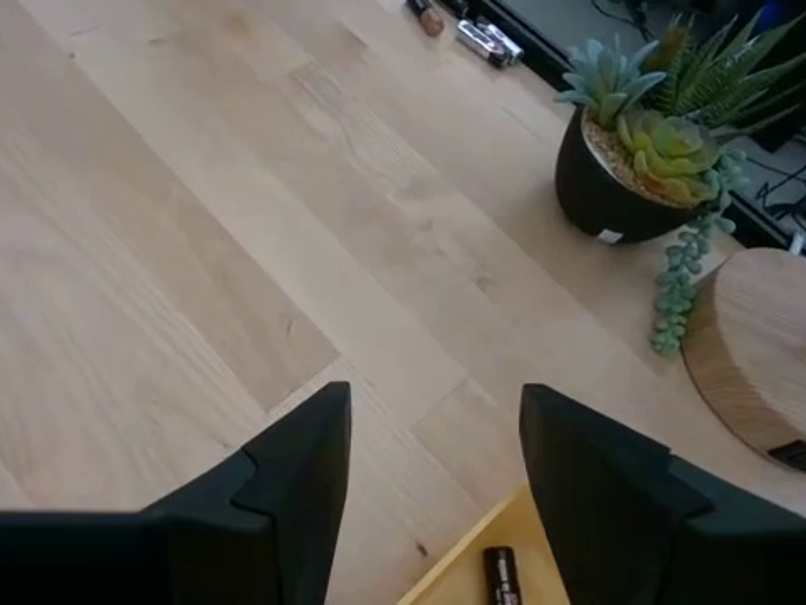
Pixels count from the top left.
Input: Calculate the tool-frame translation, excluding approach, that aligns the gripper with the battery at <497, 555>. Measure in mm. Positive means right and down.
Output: (37, 126)
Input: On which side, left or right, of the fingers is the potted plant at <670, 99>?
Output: right
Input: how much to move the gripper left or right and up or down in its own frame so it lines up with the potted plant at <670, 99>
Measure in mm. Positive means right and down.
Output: (157, -57)
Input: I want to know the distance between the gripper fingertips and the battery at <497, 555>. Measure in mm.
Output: 155
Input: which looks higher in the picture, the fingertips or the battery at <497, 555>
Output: the fingertips
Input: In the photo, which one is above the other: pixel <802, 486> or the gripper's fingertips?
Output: the gripper's fingertips
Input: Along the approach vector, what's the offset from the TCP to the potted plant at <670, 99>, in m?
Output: 0.245
